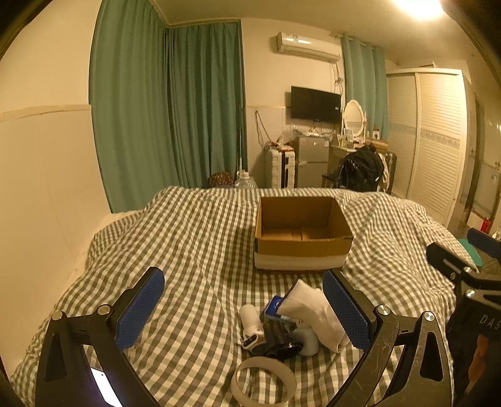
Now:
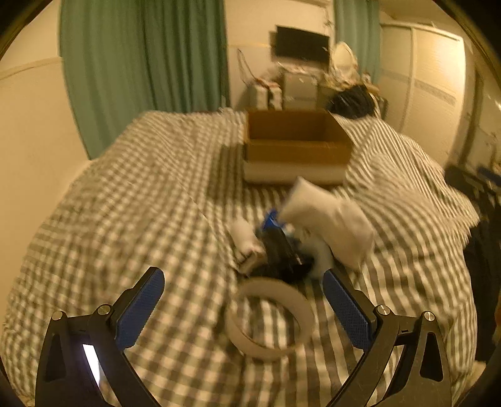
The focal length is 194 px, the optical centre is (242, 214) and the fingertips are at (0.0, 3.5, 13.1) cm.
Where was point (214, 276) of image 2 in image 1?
[224, 352]
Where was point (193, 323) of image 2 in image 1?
[206, 383]
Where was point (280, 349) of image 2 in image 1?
[269, 404]
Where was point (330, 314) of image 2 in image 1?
[311, 382]
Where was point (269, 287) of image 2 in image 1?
[266, 362]
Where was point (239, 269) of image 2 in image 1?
[244, 346]
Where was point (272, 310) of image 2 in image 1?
[267, 378]
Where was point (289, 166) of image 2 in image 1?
[293, 257]
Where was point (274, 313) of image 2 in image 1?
[268, 380]
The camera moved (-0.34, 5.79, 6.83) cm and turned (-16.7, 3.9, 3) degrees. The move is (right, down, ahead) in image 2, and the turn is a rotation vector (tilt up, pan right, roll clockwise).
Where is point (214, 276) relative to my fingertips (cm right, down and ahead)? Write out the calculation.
Match in image 1: (224, 352)
Lens distortion: too large to triangulate
Depth ≈ 19.3 cm
Right of the camera ≈ -2.9 cm
Down from the camera ≈ 6.5 cm
Offset = (right, down, depth) - fingertips = (-2.9, 6.5, 19.3) - (0.0, 3.5, 13.1) = (-2.9, 3.0, 6.2) cm
Is that point where the fingertips would close? no
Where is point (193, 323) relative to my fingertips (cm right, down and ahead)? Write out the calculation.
Match in image 1: (206, 383)
Lens distortion: too large to triangulate
Depth ≈ 14.9 cm
Right of the camera ≈ -4.5 cm
Down from the camera ≈ 9.7 cm
Offset = (right, down, depth) - fingertips = (-4.5, 9.7, 14.9) - (0.0, 3.5, 13.1) = (-4.5, 6.2, 1.8) cm
Is that point where the fingertips would close? no
